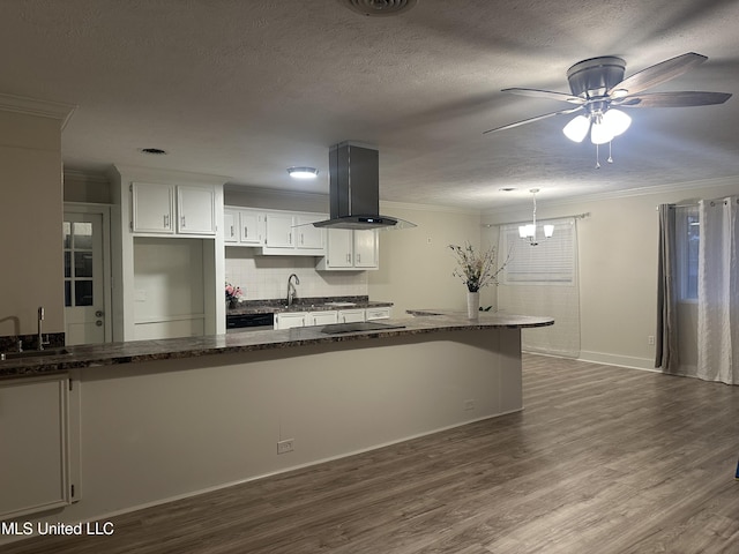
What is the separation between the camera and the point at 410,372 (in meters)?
4.03

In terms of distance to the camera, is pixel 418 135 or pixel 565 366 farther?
pixel 565 366

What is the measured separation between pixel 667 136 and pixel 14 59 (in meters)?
4.47

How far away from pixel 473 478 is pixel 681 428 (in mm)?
2178

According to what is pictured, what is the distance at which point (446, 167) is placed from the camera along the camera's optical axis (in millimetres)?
5129

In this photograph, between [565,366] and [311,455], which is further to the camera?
[565,366]

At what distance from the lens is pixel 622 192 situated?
6770 mm

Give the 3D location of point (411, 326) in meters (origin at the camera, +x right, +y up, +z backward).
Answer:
(0.35, -0.41, -4.16)

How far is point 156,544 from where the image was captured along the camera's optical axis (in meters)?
2.52

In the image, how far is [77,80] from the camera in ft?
8.93

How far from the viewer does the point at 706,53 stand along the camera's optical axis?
2457 mm

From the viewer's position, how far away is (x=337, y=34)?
223 centimetres

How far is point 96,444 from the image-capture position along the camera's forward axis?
2777 millimetres

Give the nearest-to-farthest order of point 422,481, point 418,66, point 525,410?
point 418,66
point 422,481
point 525,410

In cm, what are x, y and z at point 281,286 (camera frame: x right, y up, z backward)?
(-120, -13, -671)

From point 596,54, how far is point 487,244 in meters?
6.47

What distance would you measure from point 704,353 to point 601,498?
4048 mm

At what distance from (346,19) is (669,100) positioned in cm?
168

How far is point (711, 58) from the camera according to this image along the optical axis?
8.24ft

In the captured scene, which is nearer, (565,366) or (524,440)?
(524,440)

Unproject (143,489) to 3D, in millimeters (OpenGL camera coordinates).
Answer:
(-1328, -1253, -2916)

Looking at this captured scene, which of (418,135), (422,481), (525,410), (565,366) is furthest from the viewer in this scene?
(565,366)

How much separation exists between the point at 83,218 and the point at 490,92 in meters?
4.30
